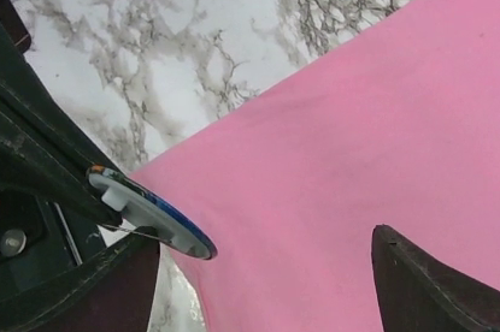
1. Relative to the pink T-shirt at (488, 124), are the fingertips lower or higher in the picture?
lower
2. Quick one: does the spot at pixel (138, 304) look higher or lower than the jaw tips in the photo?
lower
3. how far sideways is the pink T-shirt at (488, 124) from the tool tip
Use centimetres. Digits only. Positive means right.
20
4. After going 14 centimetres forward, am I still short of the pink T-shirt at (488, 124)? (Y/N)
Y
